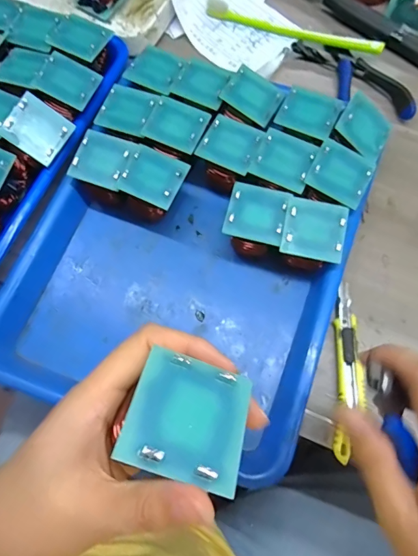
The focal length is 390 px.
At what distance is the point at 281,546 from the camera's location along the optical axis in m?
0.388

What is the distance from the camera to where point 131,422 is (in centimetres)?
13.6

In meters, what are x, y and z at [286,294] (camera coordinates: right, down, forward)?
(0.065, 0.014, 0.327)

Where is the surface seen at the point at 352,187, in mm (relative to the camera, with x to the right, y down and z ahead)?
(113, -70, 309)

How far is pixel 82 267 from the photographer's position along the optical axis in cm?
33.8

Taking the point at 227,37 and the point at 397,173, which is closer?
the point at 397,173

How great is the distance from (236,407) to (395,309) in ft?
0.739

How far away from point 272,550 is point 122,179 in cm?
38.7

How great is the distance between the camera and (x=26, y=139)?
332 millimetres

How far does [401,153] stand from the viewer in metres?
0.377

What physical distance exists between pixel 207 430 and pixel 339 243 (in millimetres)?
197

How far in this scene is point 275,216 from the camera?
11.85 inches

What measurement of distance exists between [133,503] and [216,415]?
1.64 inches

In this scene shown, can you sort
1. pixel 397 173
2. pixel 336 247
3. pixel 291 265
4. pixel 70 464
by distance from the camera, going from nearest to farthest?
pixel 70 464 → pixel 336 247 → pixel 291 265 → pixel 397 173

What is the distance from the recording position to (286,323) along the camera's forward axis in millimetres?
317

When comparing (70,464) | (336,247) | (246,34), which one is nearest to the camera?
(70,464)

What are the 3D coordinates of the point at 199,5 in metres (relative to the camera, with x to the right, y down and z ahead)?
(-0.011, -0.301, 0.440)

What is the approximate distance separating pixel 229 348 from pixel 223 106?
0.211 m

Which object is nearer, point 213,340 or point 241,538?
point 213,340

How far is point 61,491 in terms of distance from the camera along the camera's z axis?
140 millimetres

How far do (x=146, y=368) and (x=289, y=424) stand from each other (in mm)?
157

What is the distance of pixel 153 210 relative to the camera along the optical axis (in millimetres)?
330

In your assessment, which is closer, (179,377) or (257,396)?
(179,377)
